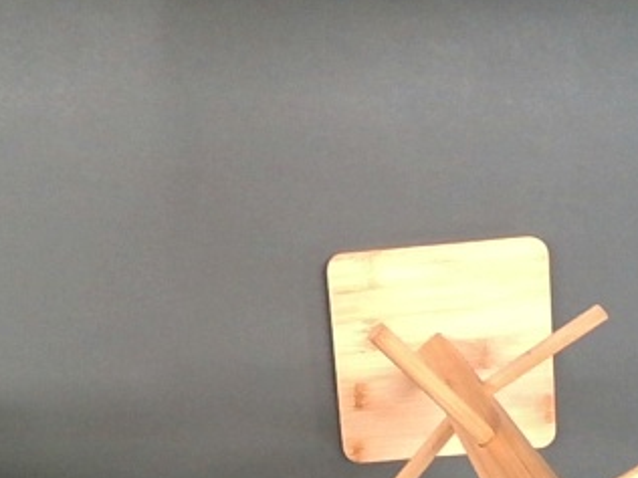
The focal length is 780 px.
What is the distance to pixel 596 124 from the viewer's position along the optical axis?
58.3 cm

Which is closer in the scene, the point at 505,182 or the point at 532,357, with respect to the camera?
the point at 532,357

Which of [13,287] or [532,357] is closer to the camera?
[532,357]

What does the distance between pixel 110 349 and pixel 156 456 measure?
9.2cm

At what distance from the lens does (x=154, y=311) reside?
588mm

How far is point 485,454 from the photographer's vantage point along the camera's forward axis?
1.167ft

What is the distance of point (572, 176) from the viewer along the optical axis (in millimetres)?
586

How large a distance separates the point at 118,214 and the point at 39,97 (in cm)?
10.3

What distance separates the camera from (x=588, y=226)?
589 millimetres

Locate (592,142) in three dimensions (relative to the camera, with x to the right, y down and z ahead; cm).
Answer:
(19.8, -6.9, 58.4)

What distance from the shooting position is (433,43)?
1.892 feet

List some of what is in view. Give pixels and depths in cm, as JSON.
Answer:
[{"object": "rack", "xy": [483, 446], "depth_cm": 36.3}]

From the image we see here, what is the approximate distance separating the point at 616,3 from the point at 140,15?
340mm

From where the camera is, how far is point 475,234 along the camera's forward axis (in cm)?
58.8

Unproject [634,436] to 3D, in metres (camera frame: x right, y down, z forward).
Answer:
(0.243, 0.153, 0.603)

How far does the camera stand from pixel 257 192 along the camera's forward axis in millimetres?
582

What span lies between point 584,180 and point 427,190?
4.53 inches

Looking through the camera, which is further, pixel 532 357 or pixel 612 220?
pixel 612 220
